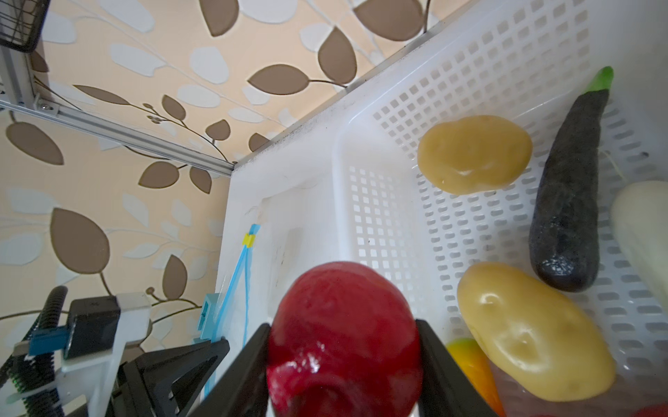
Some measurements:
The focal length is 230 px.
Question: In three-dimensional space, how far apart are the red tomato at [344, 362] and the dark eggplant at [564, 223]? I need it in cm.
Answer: Around 18.6 cm.

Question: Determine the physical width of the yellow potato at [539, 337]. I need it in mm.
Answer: Around 63 mm.

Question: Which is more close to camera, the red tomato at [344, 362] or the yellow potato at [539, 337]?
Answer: The red tomato.

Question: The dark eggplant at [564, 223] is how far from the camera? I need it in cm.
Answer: Around 16.4 cm.

